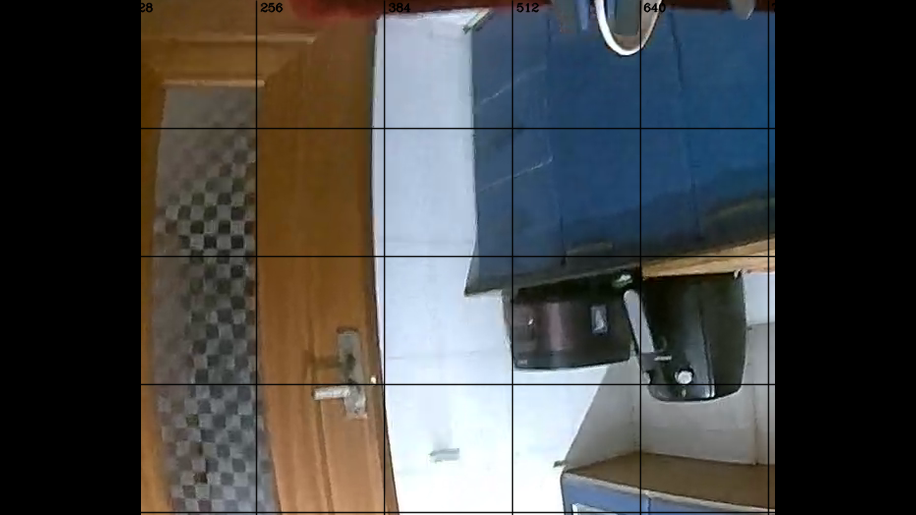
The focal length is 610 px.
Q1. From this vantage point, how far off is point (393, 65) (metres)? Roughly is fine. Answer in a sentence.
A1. The distance from the camera to point (393, 65) is 1.6 metres.

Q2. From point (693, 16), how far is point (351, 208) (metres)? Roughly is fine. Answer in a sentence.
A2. The actual distance between point (693, 16) and point (351, 208) is close to 0.8 metres.

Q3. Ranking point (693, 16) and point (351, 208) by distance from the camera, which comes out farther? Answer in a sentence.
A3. In this photo, of point (693, 16) and point (351, 208), the more distant one is point (351, 208).

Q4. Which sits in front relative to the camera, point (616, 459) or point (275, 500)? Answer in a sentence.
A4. Of point (616, 459) and point (275, 500), the lower depth value goes to point (275, 500).

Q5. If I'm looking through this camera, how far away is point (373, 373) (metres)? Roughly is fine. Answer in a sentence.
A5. The camera is separated from point (373, 373) by 1.3 metres.

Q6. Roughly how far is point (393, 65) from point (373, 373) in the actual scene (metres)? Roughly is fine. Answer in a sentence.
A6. The 3D distance between point (393, 65) and point (373, 373) comes to 0.8 metres.

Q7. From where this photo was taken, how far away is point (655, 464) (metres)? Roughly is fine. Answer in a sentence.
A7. The scene depth at point (655, 464) is 1.6 metres.

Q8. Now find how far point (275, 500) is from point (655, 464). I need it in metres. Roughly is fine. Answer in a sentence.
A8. The actual distance between point (655, 464) and point (275, 500) is close to 1.0 metres.

